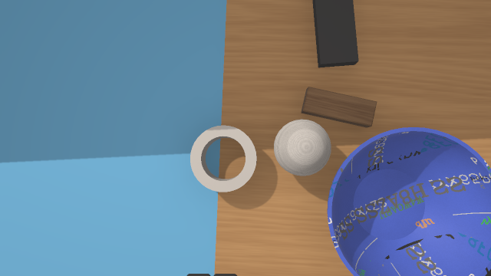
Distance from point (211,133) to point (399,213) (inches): 6
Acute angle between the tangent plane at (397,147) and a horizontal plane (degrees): 55
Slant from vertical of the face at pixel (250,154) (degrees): 90
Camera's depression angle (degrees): 86
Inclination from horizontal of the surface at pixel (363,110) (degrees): 0
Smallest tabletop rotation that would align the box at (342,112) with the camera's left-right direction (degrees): 13
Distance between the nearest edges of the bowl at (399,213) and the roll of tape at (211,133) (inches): 2
